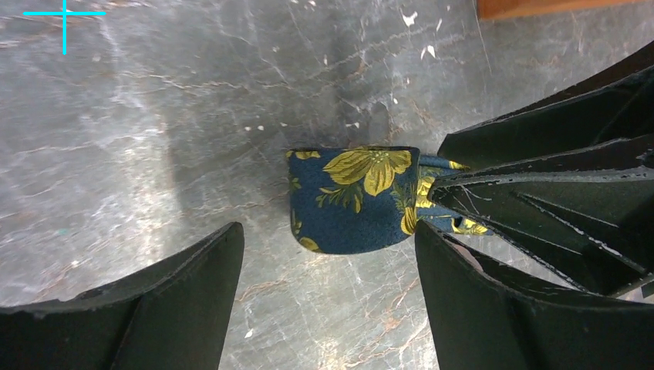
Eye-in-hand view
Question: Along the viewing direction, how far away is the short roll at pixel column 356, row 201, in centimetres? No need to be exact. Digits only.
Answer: 15

